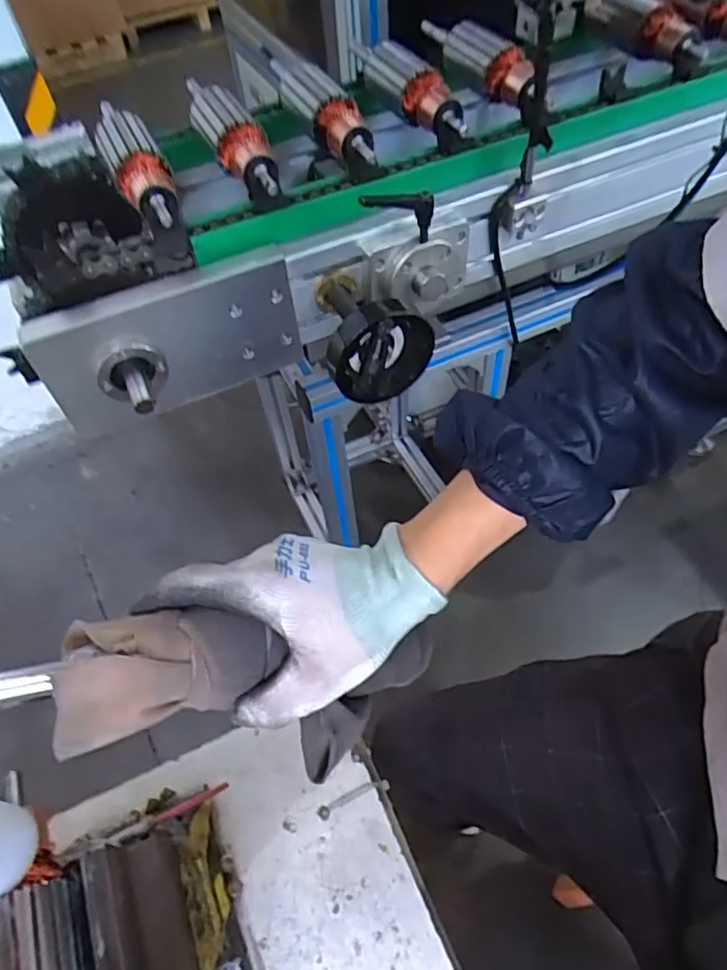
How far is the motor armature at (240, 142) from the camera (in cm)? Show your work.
Endpoints: (191, 77), (277, 200)
Actual size ≈ 13.5 cm
Apparent size = √((277 − 191)² + (200 − 77)²) = 150 px
Focal length ≈ 600 px
Depth = focal length × actual size / apparent size = 600 × 13.5 / 150 = 54.0 cm
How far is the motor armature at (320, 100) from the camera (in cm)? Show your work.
Endpoints: (267, 51), (361, 164)
Actual size ≈ 13.8 cm
Apparent size = √((361 − 267)² + (164 − 51)²) = 147 px
Depth = focal length × actual size / apparent size = 600 × 13.8 / 147 = 56.3 cm
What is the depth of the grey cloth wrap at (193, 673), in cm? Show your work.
Endpoints: (54, 677), (371, 705)
Actual size ≈ 17.0 cm
Apparent size = √((371 − 54)² + (705 − 677)²) = 318 px
Depth = focal length × actual size / apparent size = 600 × 17.0 / 318 = 32.1 cm
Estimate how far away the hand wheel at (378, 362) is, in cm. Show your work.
Endpoints: (339, 355), (432, 355)
Actual size ≈ 8.1 cm
Apparent size = 432 − 339 = 93 px
Depth = focal length × actual size / apparent size = 600 × 8.1 / 93 = 52.3 cm
